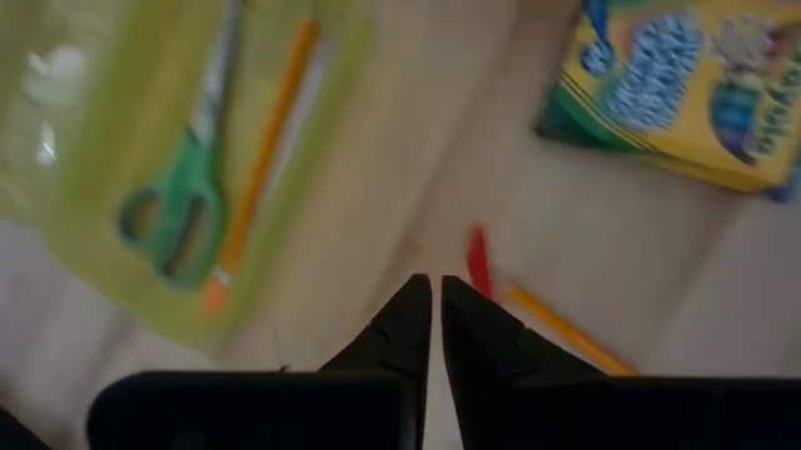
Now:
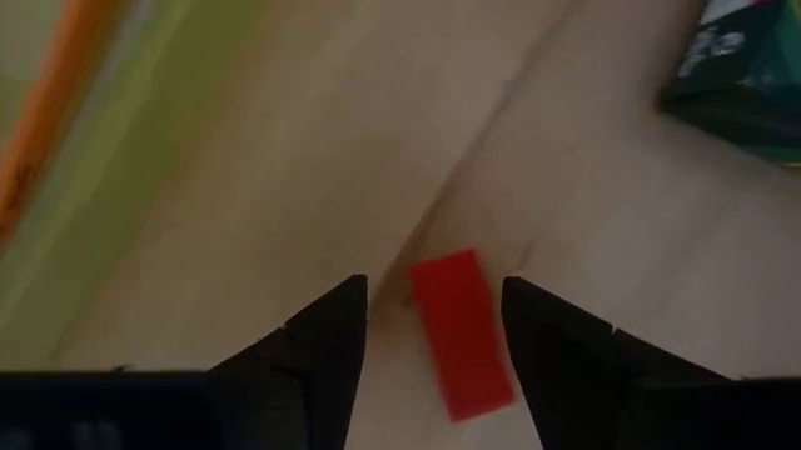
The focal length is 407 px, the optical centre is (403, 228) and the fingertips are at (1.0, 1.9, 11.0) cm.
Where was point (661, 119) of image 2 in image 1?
[541, 140]
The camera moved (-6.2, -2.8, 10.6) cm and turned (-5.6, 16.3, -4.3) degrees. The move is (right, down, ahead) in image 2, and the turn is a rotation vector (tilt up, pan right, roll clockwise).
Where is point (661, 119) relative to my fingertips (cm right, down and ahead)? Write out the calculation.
Match in image 1: (541, 140)
Lens distortion: small
Corrected for the turn = (541, 140) rotated by (5.6, -16.3, 4.3) degrees = (429, 109)
Disparity in x = 429 - 661 = -232 px
Pixels from centre = 429 - 403 = 26 px
Depth = (focal length · move right - pixels from centre · move ahead) / disparity = (407 · (-6.2) - 26 · 10.6) / (-232) = (-2523.4 - 275.6) / (-232) = -2799 / (-232) = 12.1 cm
Right of the camera = (x - centre x) · depth / focal length = (661 - 403) · 12.1 / 407 = 7.7 cm
Down from the camera = (y - centre y) · depth / focal length = (119 - 228) · 12.1 / 407 = -3.2 cm
From the fingertips = (right, down, depth) - fingertips = (7.7, -3.2, 12.1) - (1.0, 1.9, 11.0) = (6.7, -5.1, 1.1) cm
Is that point where the fingertips would close? no
